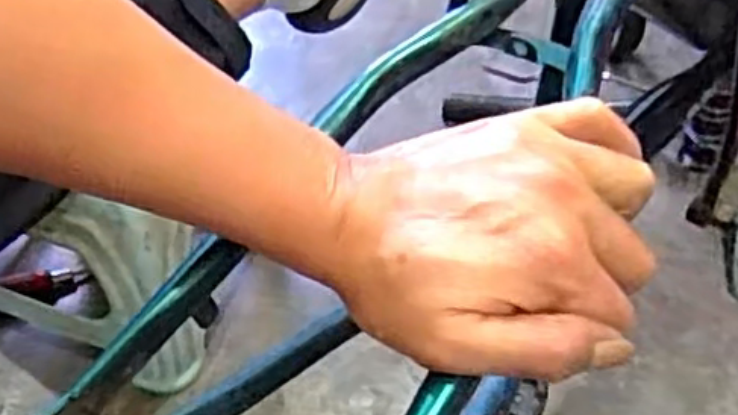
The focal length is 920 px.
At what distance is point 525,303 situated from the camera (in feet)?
1.10

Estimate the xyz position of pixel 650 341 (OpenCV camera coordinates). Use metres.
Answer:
(0.254, 0.124, 0.914)

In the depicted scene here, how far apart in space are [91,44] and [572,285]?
0.609ft

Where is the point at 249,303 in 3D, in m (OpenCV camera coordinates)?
(-0.123, 0.097, 0.919)

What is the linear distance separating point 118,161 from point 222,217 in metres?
0.05

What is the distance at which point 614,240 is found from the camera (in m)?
0.36

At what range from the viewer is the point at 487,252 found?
337 mm

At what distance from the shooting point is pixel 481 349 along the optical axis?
1.080ft

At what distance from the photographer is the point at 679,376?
0.90 m

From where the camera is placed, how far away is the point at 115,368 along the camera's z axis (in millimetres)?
371

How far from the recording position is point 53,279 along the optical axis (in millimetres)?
917

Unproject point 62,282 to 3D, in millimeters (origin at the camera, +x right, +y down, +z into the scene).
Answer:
(-320, 79, 918)

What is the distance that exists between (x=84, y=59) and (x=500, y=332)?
170 mm

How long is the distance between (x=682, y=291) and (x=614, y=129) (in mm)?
632

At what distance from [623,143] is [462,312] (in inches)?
4.19

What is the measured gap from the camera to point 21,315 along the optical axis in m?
0.84

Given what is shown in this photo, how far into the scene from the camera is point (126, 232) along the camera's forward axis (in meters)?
0.73
